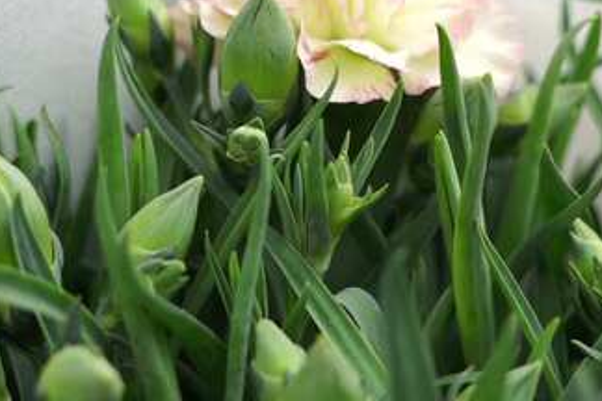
Prompt: Depth of the green flower bud located at (261, 56) from the viewer? (in millimeters) Roughly is fine. Don't use digits.
Response: three hundred thirty-five millimetres

Prompt: Please report the distance between the lens and the green leaf located at (469, 244). (in millimeters) Roughly is fine. Don't use digits.
Response: three hundred twenty-three millimetres

